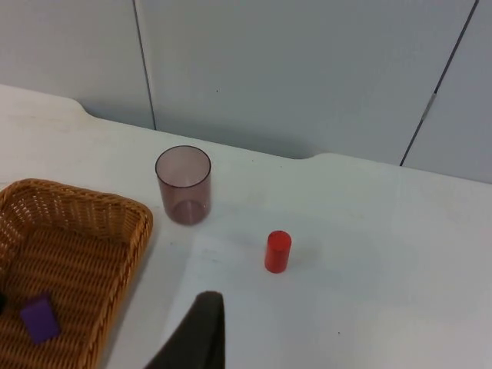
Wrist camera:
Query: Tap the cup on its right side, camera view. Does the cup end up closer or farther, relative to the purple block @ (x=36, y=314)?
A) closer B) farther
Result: A) closer
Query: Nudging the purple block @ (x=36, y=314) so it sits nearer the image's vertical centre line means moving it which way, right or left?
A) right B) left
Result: A) right
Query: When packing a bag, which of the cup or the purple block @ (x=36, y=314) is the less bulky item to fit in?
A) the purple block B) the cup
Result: A) the purple block
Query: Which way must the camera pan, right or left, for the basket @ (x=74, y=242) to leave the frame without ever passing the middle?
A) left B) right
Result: B) right
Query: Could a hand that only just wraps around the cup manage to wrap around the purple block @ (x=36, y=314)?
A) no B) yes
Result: B) yes
